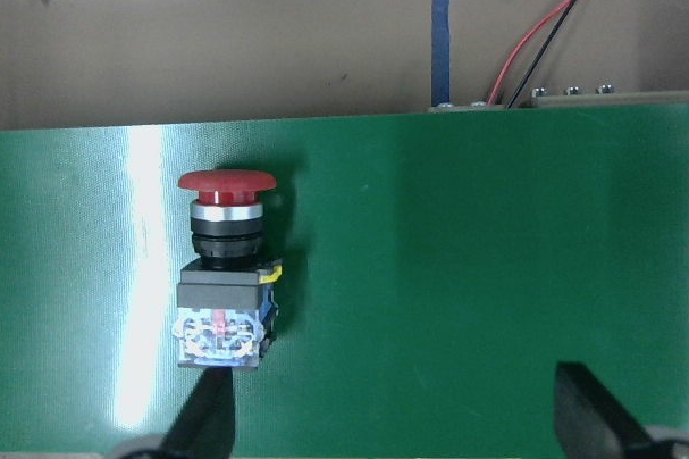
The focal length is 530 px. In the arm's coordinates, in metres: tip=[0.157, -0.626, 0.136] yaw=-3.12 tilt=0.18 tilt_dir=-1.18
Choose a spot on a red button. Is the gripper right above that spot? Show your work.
Red button: at (221, 186)
Spot straight below the gripper: (390, 327)
Gap right in the image ~ -0.067 m
Gap up in the image ~ 0.061 m
Image right, in the arm's axes = (cos(yaw), sin(yaw)) = (cos(-3.12), sin(-3.12)) = (-1.000, -0.022)
Image up, in the arm's axes = (-sin(yaw), cos(yaw)) = (0.022, -1.000)
Move = gap right * image right + gap up * image up = -0.067 * (-1.000, -0.022) + 0.061 * (0.022, -1.000) = (0.068, -0.060) m
Target = tip + move = (0.157, -0.626) + (0.068, -0.060) = (0.225, -0.686) m
Distance to move = sqrt(0.068**2 + (-0.060)**2) = 0.091 m
Lined up (within 0.02 m)? 0.091 >= 0.02, so no
